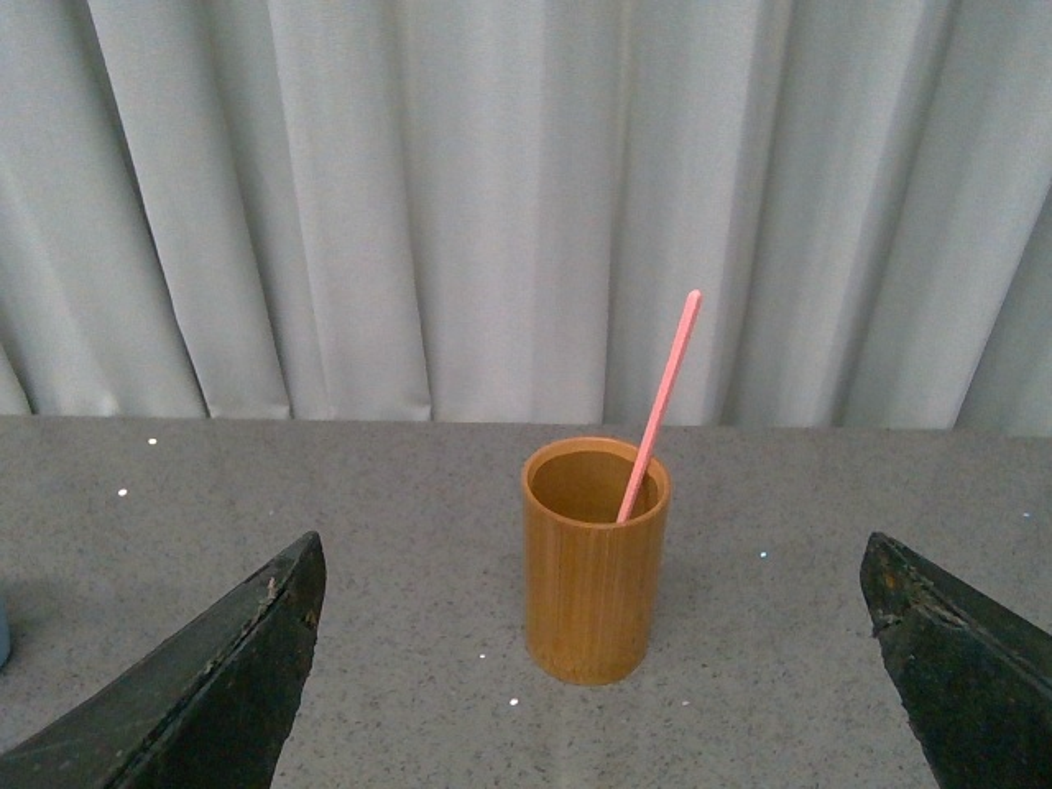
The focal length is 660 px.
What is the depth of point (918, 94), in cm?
51.8
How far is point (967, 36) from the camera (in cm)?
51.8
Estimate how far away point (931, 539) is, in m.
0.507
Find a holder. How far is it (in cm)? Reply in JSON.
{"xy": [594, 561], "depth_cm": 34.5}
